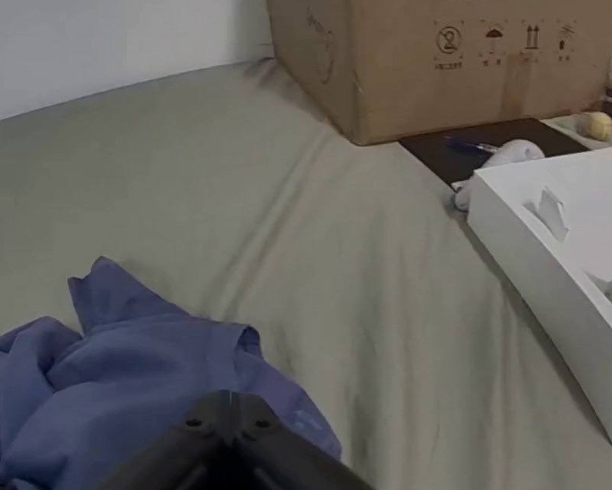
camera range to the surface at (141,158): 64.0 centimeters
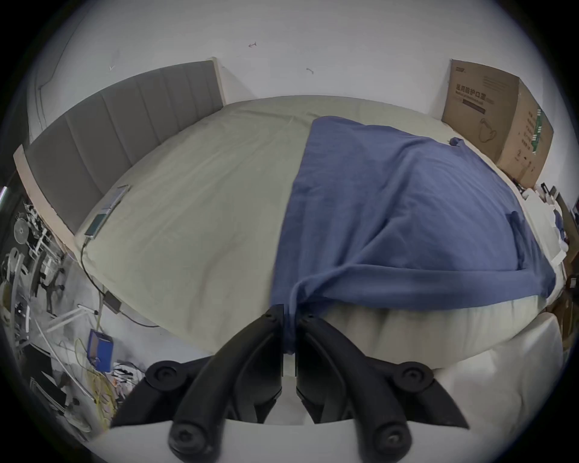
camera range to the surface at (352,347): 6.1 centimeters
